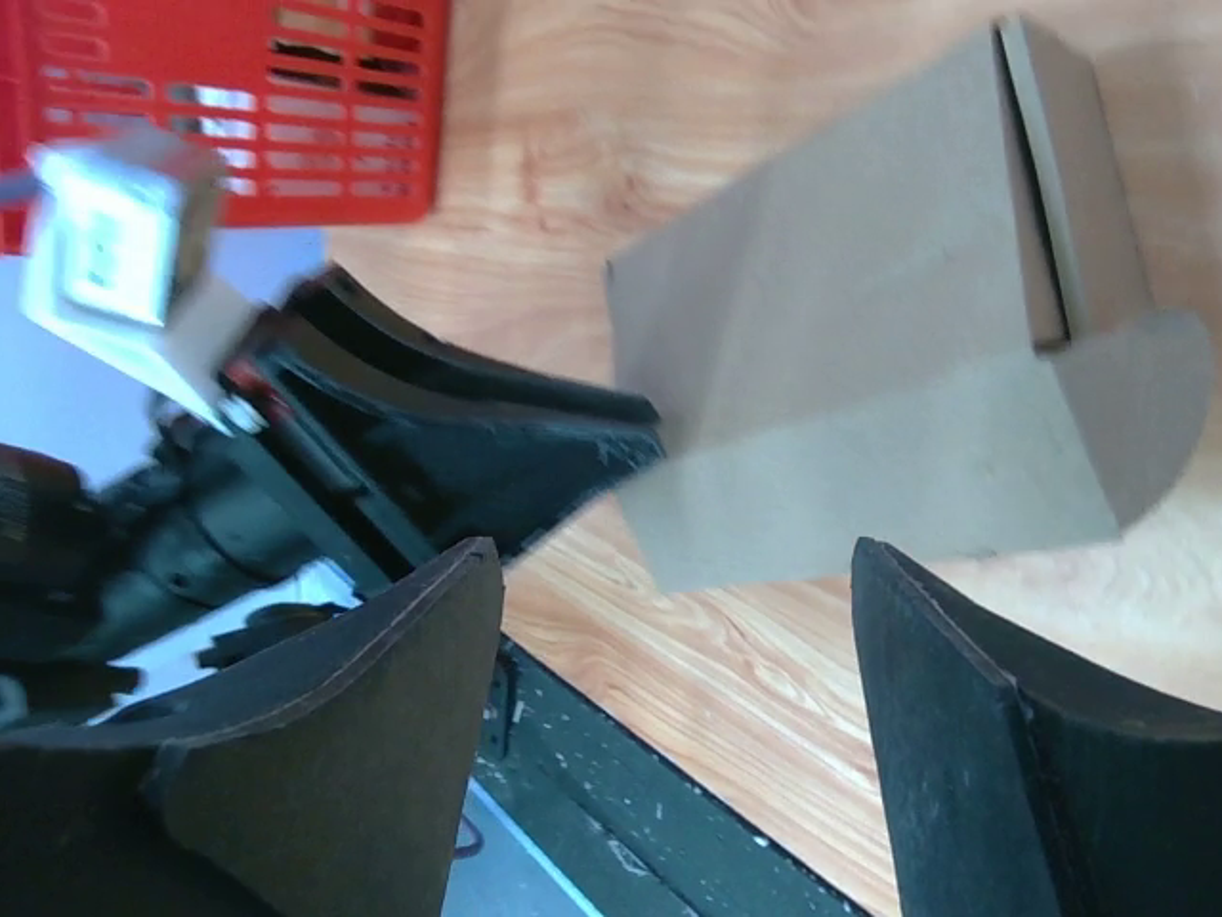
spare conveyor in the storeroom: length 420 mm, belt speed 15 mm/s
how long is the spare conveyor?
The spare conveyor is 420 mm long.
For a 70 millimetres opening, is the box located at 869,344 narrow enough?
No
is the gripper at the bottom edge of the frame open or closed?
It's open.
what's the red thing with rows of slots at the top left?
It's a red plastic basket.
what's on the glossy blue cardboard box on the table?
The cardboard box isn't glossy blue, it's plain matte brownish-grey, and nothing is sitting on it.
